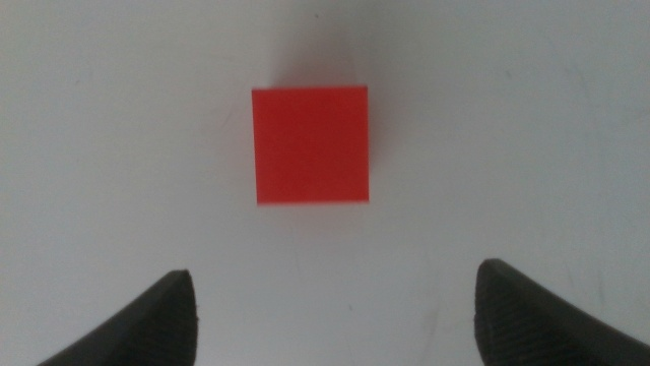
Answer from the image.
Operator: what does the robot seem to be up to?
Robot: probably lining up to grab something
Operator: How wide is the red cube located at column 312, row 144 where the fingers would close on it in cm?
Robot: 5
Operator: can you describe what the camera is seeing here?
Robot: the camera is looking down at a plain, pale grey surface with a few faint marks on it. there's a red square-looking block in the upper middle part of the view. two dark, blurry gripper fingers poke in from the bottom corners.
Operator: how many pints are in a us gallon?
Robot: there are 8 pints in a us gallon.
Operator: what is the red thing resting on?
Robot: it's resting on a plain, light grey surface.
